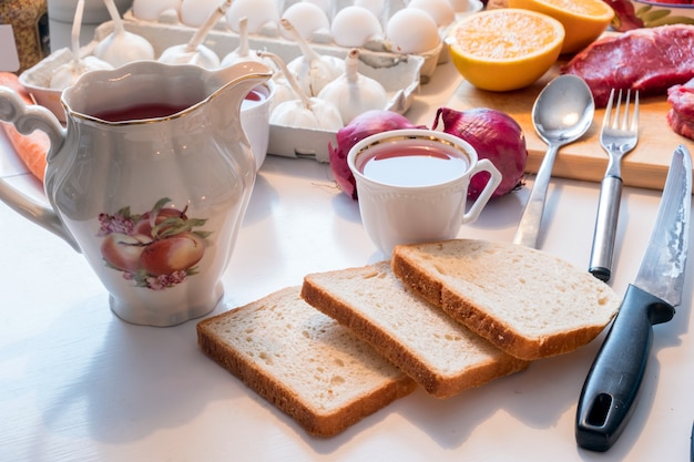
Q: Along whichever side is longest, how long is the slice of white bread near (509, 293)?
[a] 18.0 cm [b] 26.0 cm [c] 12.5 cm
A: c
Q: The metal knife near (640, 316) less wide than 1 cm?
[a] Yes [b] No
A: b
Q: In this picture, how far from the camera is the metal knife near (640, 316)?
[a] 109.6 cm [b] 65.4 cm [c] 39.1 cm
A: b
